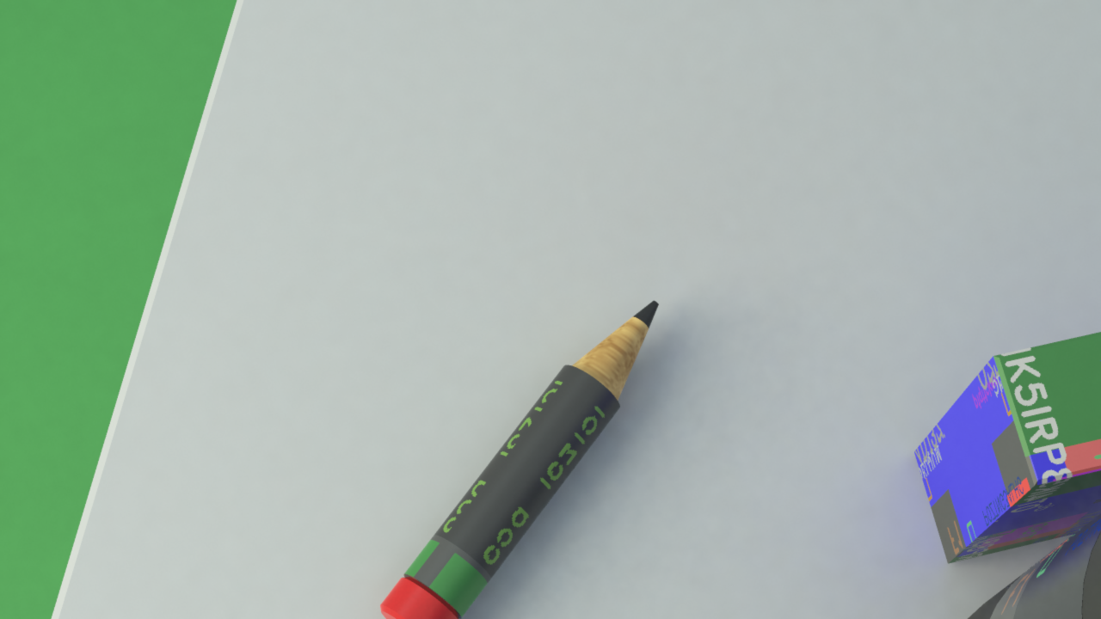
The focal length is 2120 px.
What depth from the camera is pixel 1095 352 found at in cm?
41.2

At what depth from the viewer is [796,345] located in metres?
0.490

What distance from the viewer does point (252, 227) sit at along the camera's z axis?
0.493m

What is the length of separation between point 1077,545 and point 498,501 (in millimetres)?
134

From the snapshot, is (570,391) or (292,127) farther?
(292,127)

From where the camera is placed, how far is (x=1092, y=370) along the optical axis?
1.348 feet

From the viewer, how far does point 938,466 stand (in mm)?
465

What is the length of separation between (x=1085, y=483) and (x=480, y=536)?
128mm

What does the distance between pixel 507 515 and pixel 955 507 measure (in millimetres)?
97

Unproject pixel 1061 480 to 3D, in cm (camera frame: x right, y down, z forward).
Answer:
(9.8, 3.3, 40.5)

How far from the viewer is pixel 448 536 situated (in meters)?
0.458

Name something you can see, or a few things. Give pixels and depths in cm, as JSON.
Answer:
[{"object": "marker", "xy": [519, 481], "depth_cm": 46.1}]

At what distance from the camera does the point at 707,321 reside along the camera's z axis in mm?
491

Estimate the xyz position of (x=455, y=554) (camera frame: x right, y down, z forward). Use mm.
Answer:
(-20, 53, 455)

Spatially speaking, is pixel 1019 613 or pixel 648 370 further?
pixel 648 370

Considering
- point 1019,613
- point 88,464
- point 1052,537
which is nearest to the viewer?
point 1019,613

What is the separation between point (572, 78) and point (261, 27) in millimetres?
76

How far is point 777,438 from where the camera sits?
483mm
